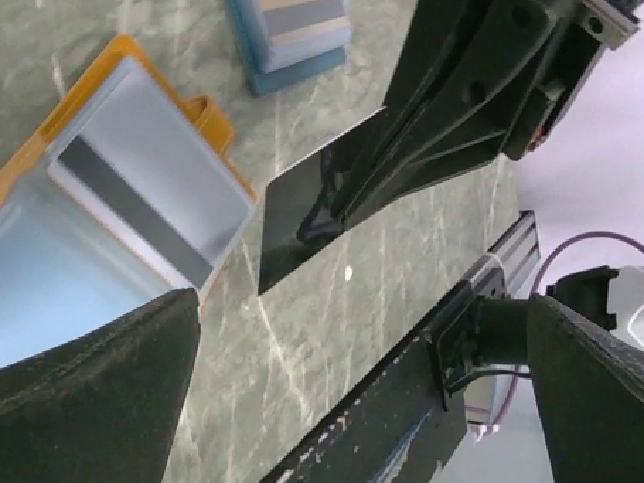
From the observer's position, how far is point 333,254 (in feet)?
1.280

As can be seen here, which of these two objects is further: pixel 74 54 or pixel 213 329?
pixel 213 329

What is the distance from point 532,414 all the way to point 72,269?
0.686 metres

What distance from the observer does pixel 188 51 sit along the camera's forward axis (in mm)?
293

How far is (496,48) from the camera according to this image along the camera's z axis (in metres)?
0.203

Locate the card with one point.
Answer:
(303, 208)

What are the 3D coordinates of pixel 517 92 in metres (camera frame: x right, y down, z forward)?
(0.076, -0.058, 0.229)

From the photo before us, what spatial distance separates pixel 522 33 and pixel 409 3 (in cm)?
33.5

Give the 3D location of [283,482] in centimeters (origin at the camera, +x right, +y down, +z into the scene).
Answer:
(-2.0, 13.2, 34.0)

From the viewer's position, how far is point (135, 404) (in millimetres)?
116

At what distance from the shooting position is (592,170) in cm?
75.6

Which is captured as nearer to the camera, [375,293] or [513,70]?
[513,70]

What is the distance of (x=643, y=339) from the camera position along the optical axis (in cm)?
45.9

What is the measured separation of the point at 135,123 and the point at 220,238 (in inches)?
2.57

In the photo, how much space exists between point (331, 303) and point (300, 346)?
4.0cm

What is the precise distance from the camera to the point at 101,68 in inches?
9.63

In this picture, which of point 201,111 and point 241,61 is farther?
point 241,61

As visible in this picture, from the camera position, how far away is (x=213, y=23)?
0.306 metres
